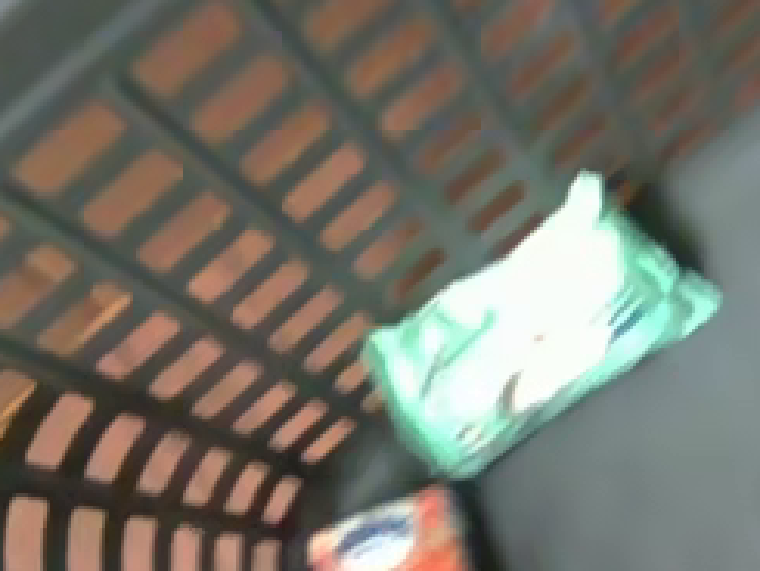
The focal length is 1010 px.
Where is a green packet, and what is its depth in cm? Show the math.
Pixel: (553, 321)
Opposite edges: (400, 434), (651, 241)
Apparent size = sqrt((651 - 400)**2 + (434 - 241)**2) = 317 px
True size ~ 11.2 cm
Depth = focal length * true size / apparent size = 1010 * 11.2 / 317 = 35.7 cm
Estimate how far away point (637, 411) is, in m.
0.380
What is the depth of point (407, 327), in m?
0.351
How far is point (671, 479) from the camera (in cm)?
36.9
